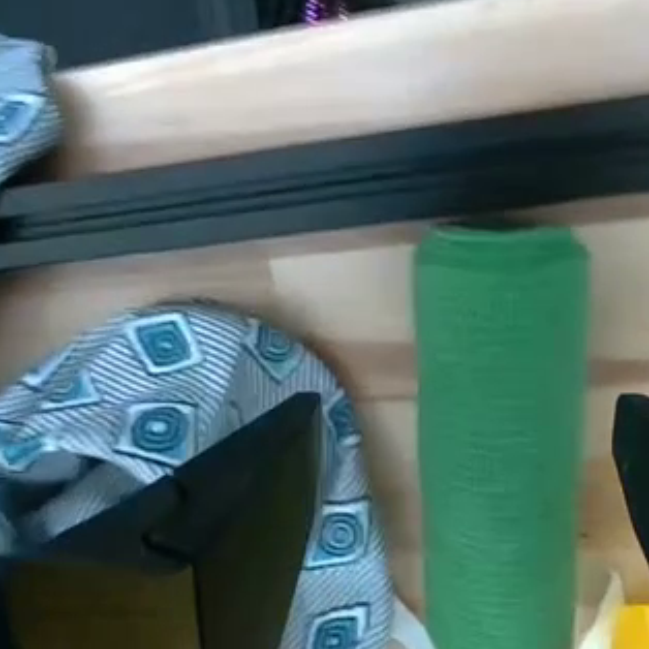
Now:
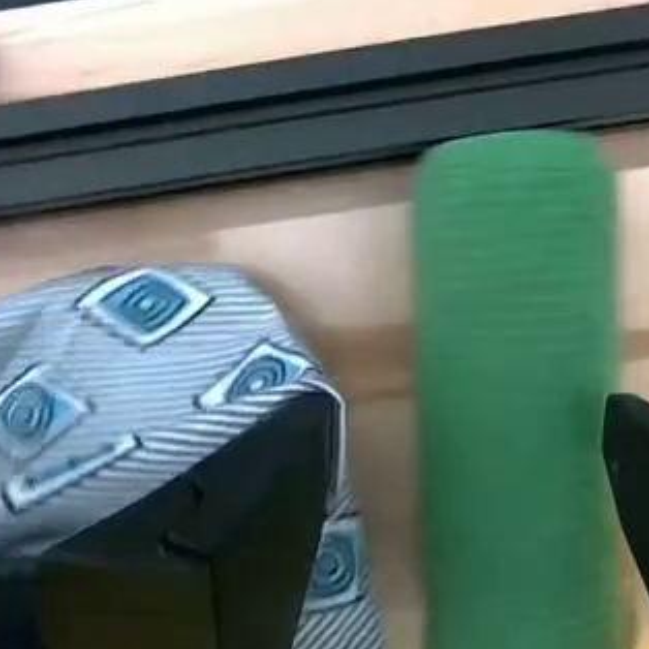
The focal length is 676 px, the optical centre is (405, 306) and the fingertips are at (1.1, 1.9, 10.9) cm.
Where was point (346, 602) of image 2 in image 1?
[356, 561]
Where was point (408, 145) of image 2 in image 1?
[418, 217]
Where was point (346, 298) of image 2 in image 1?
[369, 316]
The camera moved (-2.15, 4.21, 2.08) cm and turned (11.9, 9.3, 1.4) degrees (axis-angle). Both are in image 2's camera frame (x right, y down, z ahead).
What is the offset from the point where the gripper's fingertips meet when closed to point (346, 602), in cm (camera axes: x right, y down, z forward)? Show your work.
In image 1: (356, 561)
Lens distortion: small
Corrected for the turn = (356, 561) rotated by (-11.9, -9.3, -1.4) degrees = (240, 751)
Parallax in y = 751 - 602 = 149 px
Pixels from centre = 751 - 306 = 445 px
Depth = (focal length * move down - pixels from centre * move ahead) / parallax = (676 * 4.21 - 445 * 2.08) / 149 = (2845.96 - 925.6) / 149 = 1920.36 / 149 = 12.9 cm
Right of the camera = (x - centre x) * depth / focal length = (346 - 405) * 12.9 / 676 = -1.1 cm
Down from the camera = (y - centre y) * depth / focal length = (602 - 306) * 12.9 / 676 = 5.6 cm
Offset = (right, down, depth) - fingertips = (-1.1, 5.6, 12.9) - (1.1, 1.9, 10.9) = (-2.2, 3.7, 2.0) cm
Between the fingers? no
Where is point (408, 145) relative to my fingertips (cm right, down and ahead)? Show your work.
In image 1: (418, 217)
Lens distortion: small
Corrected for the turn = (418, 217) rotated by (-11.9, -9.3, -1.4) degrees = (307, 359)
Parallax in y = 359 - 145 = 214 px
Pixels from centre = 359 - 306 = 53 px
Depth = (focal length * move down - pixels from centre * move ahead) / parallax = (676 * 4.21 - 53 * 2.08) / 214 = (2845.96 - 110.24) / 214 = 2735.72 / 214 = 12.8 cm
Right of the camera = (x - centre x) * depth / focal length = (408 - 405) * 12.8 / 676 = 0.1 cm
Down from the camera = (y - centre y) * depth / focal length = (145 - 306) * 12.8 / 676 = -3.0 cm
Offset = (right, down, depth) - fingertips = (0.1, -3.0, 12.8) - (1.1, 1.9, 10.9) = (-1.0, -4.9, 1.9) cm
Between the fingers? no
